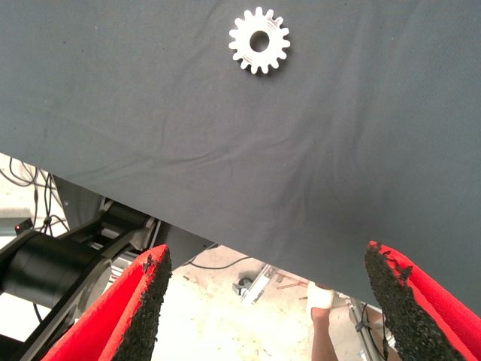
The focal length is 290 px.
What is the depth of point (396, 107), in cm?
27.9
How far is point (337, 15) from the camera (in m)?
0.25
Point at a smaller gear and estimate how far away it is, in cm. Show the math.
Position in the image: (258, 22)
Opposite edges: (232, 42), (284, 38)
Size in the image = sqrt((284 - 232)**2 + (42 - 38)**2) = 52 px
Real size ~ 4.6 cm
Distance from the camera = focal length * real size / size in the image = 290 * 4.6 / 52 = 25.7 cm
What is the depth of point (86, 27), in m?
0.27
